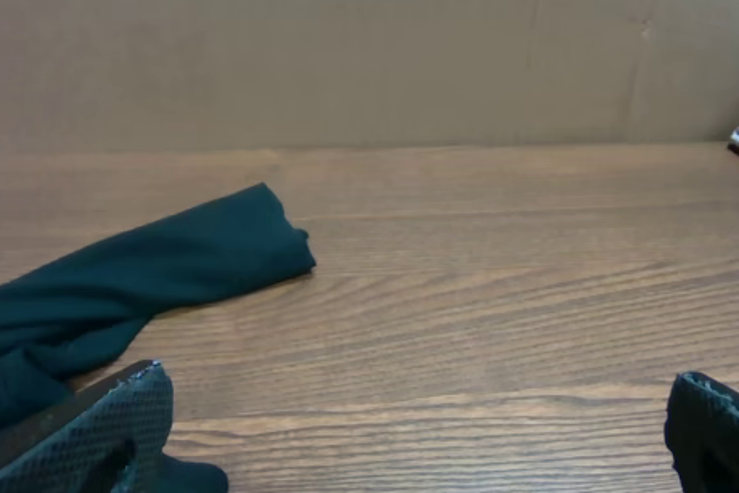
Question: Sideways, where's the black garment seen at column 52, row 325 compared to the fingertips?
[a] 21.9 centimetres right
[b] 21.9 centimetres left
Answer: b

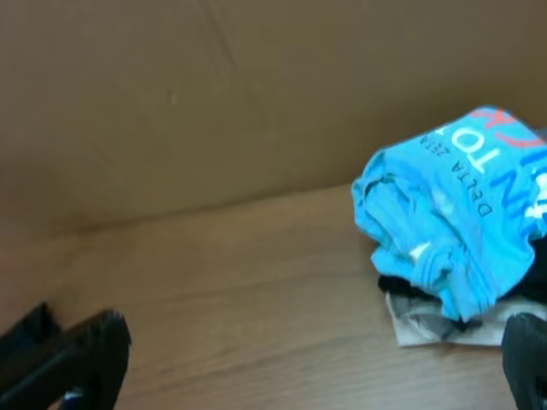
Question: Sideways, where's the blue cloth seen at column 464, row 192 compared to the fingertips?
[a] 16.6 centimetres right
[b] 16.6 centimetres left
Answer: a

